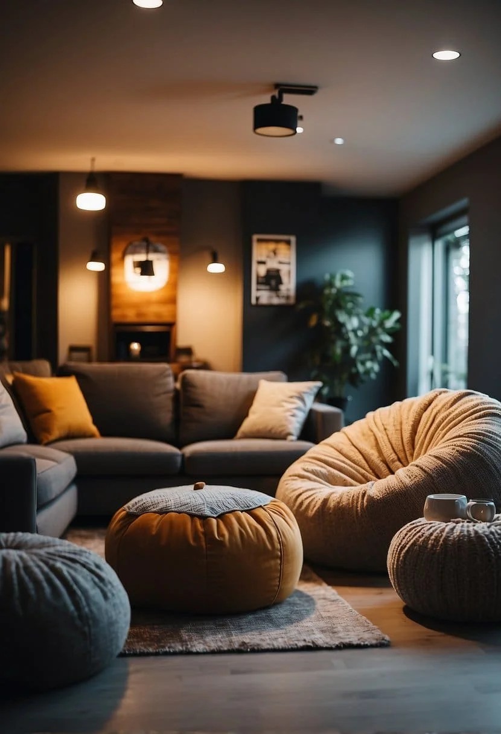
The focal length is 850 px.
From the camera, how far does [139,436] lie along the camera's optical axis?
18.0 ft

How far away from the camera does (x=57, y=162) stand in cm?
733

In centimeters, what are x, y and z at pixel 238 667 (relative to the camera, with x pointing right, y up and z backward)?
(-4, -94, -265)

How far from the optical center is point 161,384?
18.6 feet

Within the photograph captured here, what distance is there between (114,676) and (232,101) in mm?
3931

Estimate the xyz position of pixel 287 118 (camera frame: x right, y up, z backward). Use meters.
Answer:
(0.22, 1.50, -5.14)

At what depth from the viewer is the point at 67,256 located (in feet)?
25.6

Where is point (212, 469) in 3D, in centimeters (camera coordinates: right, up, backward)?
(-22, -60, -499)

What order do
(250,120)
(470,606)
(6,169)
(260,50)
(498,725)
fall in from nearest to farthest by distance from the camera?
(498,725) < (470,606) < (260,50) < (250,120) < (6,169)

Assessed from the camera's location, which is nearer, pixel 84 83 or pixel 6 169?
pixel 84 83

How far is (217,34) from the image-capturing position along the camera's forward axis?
434cm

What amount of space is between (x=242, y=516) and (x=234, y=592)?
0.29 m

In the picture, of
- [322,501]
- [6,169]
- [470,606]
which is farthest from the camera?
[6,169]

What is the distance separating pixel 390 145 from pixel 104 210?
9.07 ft

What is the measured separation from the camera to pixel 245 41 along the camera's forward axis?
4.43 m

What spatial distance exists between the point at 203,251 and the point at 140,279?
0.73 m

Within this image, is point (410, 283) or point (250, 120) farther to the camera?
point (410, 283)

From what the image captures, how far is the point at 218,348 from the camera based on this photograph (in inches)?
322

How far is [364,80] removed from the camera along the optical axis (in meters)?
5.05

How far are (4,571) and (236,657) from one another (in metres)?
0.81

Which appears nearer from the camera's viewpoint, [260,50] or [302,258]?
[260,50]

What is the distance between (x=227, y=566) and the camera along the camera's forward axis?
3.11 meters

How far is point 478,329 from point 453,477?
3.27m
